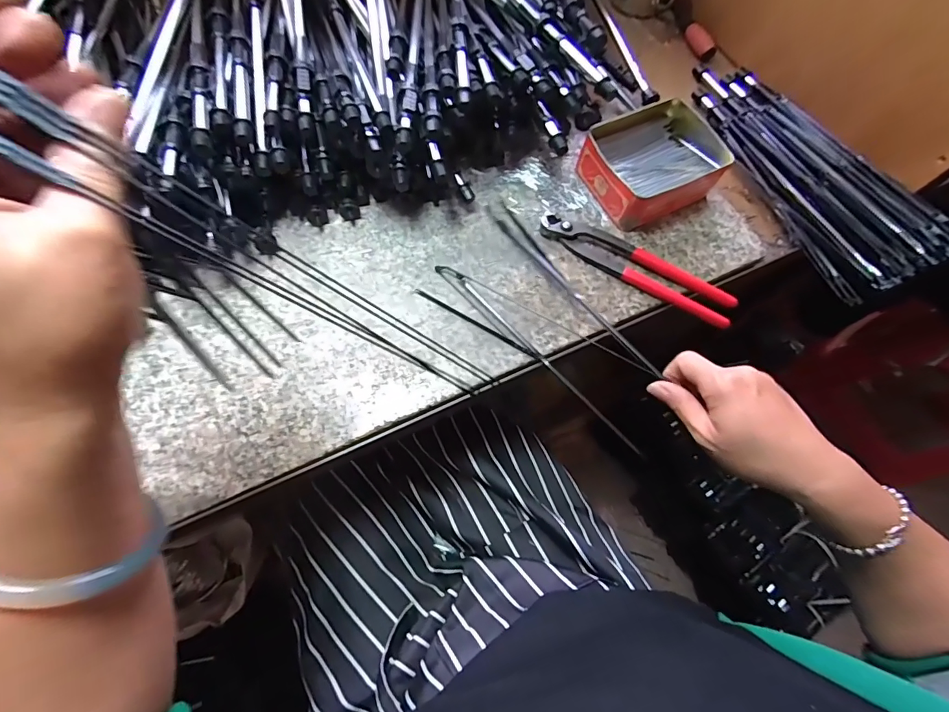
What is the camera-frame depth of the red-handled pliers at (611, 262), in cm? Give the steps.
Opposite edges: (539, 225), (730, 321)
True size across the line of sight ~ 20.3 cm
Size in pixels = sqrt((730 - 539)**2 + (321 - 225)**2) = 214 px
Focal length ~ 440 px
Depth = focal length * true size / size in pixels = 440 * 20.3 / 214 = 41.7 cm
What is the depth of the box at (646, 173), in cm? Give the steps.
Opposite edges: (589, 191), (714, 131)
True size across the line of sight ~ 14.0 cm
Size in pixels = sqrt((714 - 589)**2 + (191 - 131)**2) = 139 px
Depth = focal length * true size / size in pixels = 440 * 14.0 / 139 = 44.3 cm
